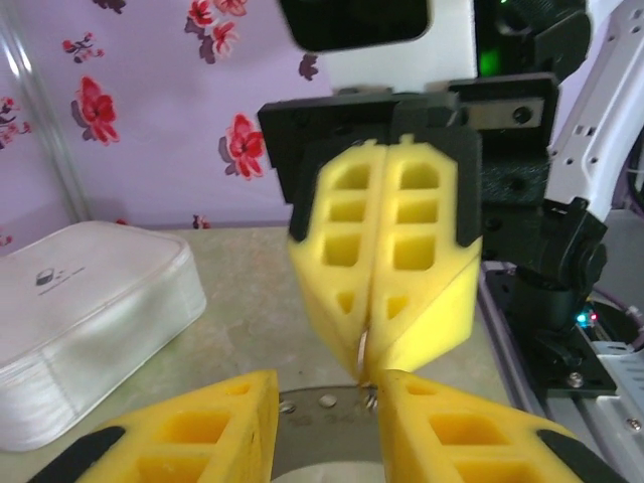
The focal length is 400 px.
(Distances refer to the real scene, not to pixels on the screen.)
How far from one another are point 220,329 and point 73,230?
0.259 metres

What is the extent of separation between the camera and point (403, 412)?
7.1cm

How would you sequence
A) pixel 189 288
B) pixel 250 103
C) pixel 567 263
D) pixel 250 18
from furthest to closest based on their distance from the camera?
pixel 250 103, pixel 250 18, pixel 189 288, pixel 567 263

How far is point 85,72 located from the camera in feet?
2.226

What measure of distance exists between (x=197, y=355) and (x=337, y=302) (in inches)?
15.31

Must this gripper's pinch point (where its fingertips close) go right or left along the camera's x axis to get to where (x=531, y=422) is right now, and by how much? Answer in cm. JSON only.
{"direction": "right", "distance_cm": 3.4}

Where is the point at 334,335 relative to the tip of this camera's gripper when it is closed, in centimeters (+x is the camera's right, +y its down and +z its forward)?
(0.2, -0.7, 0.2)

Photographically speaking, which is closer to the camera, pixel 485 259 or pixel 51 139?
pixel 485 259

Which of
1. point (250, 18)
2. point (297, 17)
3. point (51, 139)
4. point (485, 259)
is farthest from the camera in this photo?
point (51, 139)

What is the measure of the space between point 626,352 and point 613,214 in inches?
13.65

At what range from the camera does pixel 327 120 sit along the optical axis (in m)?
0.137

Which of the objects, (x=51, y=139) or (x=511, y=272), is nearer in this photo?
(x=511, y=272)

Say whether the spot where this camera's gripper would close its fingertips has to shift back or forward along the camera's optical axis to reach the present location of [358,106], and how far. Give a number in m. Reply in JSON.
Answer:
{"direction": "forward", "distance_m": 0.037}

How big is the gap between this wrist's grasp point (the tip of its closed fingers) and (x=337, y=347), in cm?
0.5

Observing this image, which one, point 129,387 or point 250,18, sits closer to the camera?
point 129,387

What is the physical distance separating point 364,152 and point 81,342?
1.180 feet

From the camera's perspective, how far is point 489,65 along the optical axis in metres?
0.212

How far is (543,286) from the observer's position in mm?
386

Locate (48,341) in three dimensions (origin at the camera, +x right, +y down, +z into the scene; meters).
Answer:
(-0.239, 0.088, 0.343)

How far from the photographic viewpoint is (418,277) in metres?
0.095

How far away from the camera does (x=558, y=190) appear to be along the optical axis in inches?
13.97

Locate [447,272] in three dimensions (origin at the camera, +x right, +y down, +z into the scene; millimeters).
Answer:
(30, 7, 93)

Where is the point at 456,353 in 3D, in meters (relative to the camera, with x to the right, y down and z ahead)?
(0.141, 0.118, 0.413)

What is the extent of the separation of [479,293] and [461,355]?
0.117 m

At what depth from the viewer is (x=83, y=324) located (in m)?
0.366

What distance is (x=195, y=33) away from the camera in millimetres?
633
